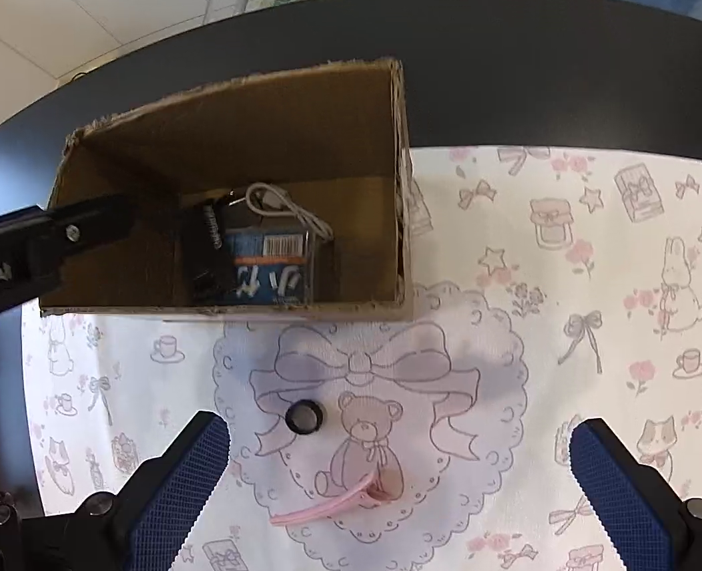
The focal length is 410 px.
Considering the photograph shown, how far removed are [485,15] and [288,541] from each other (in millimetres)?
440

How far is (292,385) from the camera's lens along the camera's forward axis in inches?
11.00

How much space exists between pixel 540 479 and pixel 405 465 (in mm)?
99

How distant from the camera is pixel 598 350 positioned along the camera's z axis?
0.244 meters

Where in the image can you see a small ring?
(303, 416)

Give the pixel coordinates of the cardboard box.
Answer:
(237, 199)

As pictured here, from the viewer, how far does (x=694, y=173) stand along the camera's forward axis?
0.227 meters

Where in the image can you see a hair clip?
(340, 503)

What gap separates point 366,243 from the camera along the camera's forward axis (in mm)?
270

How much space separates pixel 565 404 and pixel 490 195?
0.153 metres

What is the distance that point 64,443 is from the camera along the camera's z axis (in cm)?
31.8

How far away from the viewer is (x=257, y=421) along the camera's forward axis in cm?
28.3

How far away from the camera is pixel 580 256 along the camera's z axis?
24.7cm

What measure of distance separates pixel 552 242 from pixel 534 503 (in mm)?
187

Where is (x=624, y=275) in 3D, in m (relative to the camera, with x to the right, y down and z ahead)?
(0.189, -0.010, 0.241)

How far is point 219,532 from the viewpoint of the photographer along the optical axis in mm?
283

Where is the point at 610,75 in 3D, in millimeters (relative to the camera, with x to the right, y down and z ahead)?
(197, -170, 244)

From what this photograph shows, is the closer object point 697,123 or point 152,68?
point 697,123
